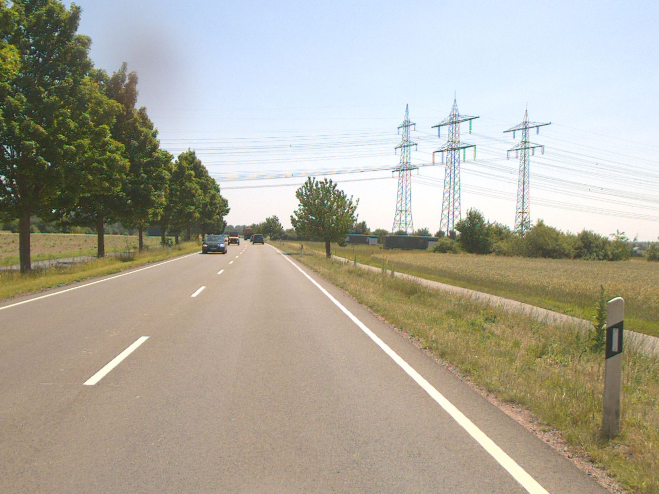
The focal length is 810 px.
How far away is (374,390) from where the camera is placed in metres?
8.25

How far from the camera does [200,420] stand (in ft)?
22.1

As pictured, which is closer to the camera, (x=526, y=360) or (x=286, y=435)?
(x=286, y=435)

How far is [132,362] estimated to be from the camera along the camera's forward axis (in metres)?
9.64

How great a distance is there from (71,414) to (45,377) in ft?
6.15

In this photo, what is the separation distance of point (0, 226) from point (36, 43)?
24.6 ft

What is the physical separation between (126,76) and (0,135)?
19.4m

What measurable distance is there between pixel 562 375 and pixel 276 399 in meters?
3.95

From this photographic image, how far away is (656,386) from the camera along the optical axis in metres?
9.58

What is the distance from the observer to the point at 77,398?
7600 millimetres

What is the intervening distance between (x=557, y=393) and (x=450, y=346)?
140 inches

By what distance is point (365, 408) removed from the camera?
7.39 meters

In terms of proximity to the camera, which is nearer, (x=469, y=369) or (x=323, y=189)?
(x=469, y=369)

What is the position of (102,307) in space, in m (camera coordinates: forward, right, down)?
(16.63, -4.71, 1.21)

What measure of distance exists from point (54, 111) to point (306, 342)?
871 inches

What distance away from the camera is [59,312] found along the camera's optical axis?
51.4 ft

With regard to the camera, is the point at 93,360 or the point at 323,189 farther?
the point at 323,189

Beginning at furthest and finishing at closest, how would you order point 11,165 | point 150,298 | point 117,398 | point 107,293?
point 11,165
point 107,293
point 150,298
point 117,398

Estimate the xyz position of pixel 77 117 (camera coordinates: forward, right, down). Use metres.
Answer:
(33.29, -10.50, -5.16)

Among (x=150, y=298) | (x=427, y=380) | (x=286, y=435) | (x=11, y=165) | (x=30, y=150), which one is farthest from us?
(x=11, y=165)

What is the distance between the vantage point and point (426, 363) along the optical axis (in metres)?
10.0

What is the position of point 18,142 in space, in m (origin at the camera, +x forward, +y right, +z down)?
(28.27, -11.05, -3.56)

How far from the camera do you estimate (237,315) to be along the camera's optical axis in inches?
611
